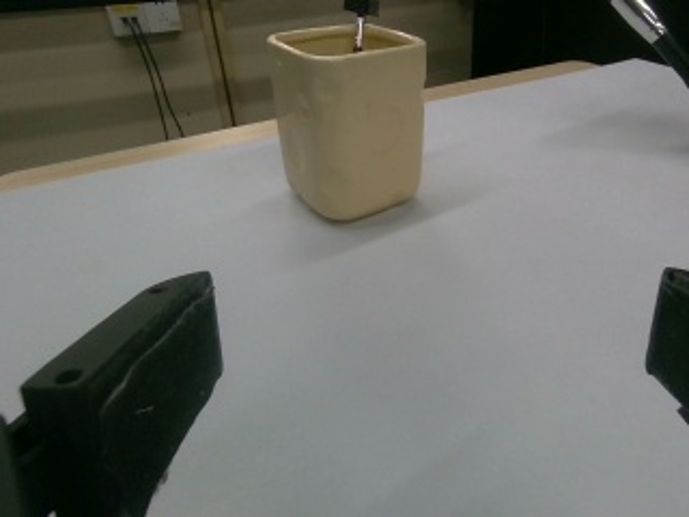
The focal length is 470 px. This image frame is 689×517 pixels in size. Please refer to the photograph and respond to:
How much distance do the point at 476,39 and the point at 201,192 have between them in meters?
1.288

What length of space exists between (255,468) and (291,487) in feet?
0.056

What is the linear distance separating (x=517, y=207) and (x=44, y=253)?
31.6cm

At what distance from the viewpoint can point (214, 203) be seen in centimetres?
35.2

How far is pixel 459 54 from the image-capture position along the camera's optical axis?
1865 mm

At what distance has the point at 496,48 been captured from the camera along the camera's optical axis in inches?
55.45

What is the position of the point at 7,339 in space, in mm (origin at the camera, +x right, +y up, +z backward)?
(-169, -41, -252)

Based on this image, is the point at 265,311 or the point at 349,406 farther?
the point at 265,311

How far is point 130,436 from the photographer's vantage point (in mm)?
68

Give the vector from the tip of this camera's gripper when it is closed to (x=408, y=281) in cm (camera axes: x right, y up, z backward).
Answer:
(1.7, -0.5, -15.5)

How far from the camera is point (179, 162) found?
1.353ft

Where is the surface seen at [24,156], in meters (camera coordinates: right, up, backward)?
(-0.820, 0.264, -1.282)

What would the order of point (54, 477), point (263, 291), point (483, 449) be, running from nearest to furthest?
point (54, 477)
point (483, 449)
point (263, 291)

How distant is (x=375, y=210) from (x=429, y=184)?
0.064 meters

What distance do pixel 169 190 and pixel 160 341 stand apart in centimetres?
32.2

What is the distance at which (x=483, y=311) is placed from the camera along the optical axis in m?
0.243

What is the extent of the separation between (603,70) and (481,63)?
914 mm

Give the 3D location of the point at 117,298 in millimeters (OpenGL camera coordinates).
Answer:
(-125, -22, -272)

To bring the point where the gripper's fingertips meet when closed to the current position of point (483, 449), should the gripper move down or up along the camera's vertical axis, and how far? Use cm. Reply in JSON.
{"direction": "down", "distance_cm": 6.8}

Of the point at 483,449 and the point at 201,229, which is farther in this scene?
the point at 201,229

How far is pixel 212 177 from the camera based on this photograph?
38.7 centimetres

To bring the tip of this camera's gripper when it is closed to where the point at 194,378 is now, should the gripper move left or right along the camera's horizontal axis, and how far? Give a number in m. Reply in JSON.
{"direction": "left", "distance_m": 0.046}

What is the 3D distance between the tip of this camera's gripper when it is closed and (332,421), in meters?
0.107

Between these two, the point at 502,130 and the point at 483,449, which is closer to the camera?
the point at 483,449

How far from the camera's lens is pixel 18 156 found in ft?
4.182

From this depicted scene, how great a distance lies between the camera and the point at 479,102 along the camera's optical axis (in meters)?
0.509

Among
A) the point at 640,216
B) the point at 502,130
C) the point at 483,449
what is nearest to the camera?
the point at 483,449
